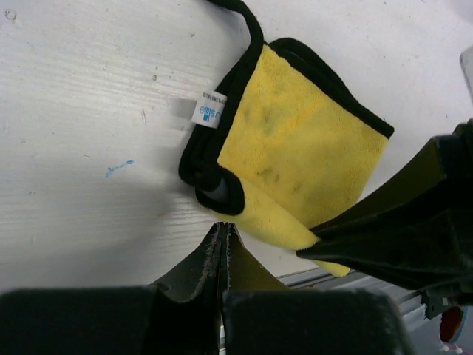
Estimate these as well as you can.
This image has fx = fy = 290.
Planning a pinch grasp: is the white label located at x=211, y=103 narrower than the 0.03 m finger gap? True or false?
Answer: true
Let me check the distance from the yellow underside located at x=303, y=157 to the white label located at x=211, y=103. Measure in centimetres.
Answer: Going straight from the yellow underside located at x=303, y=157 to the white label located at x=211, y=103 covers 8.3 cm.
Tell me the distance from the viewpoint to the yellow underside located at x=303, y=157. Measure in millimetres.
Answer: The distance between the lens and the yellow underside located at x=303, y=157 is 216 mm.
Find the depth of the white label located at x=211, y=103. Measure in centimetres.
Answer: Along the camera's viewing axis, the white label located at x=211, y=103 is 17.3 cm out.
